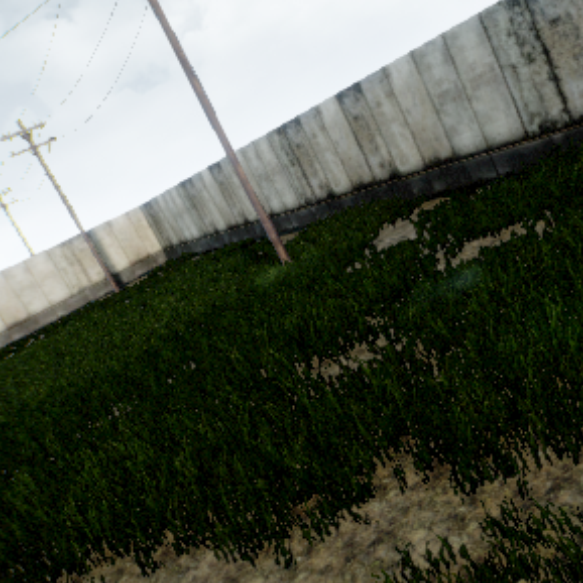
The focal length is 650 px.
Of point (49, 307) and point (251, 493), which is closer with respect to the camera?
point (251, 493)

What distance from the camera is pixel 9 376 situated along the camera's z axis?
2180 centimetres

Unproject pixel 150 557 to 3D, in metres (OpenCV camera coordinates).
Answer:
(-1.27, 2.44, 6.16)

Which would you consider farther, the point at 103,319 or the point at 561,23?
the point at 103,319

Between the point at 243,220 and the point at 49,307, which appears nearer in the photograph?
the point at 243,220

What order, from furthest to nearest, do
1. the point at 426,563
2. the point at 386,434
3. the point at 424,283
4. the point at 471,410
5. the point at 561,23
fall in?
the point at 561,23, the point at 424,283, the point at 386,434, the point at 471,410, the point at 426,563

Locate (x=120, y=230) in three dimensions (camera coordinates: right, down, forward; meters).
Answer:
(-9.86, -3.60, 39.01)

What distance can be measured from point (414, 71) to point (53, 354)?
1467 cm

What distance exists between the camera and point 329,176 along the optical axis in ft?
70.0

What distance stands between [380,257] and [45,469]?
7.41 meters

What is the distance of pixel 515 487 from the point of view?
186 inches

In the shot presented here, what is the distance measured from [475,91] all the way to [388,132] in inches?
140

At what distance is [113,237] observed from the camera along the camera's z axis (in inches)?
1530

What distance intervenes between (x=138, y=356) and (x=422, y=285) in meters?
7.77

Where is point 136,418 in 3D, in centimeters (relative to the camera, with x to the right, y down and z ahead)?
(-232, 193, 1019)

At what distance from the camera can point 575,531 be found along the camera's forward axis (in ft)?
12.2

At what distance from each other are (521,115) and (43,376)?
13.9 metres

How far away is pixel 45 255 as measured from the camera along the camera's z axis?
3721 cm

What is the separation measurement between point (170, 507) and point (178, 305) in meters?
12.2

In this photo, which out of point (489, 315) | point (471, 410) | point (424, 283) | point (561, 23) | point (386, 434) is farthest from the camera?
point (561, 23)

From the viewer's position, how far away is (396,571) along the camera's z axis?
455 centimetres

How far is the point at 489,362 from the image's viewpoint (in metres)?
6.46

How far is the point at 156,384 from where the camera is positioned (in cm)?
1210
